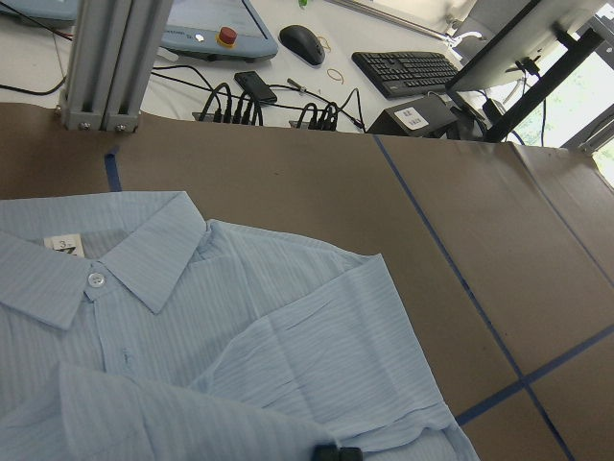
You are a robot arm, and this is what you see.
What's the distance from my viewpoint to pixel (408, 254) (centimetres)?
56.2 centimetres
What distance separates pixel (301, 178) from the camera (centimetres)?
54.6 centimetres
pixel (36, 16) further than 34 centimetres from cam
yes
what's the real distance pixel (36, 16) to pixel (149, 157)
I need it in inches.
13.6 inches
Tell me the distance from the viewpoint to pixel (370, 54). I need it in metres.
1.097 metres
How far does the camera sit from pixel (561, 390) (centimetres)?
55.1 centimetres
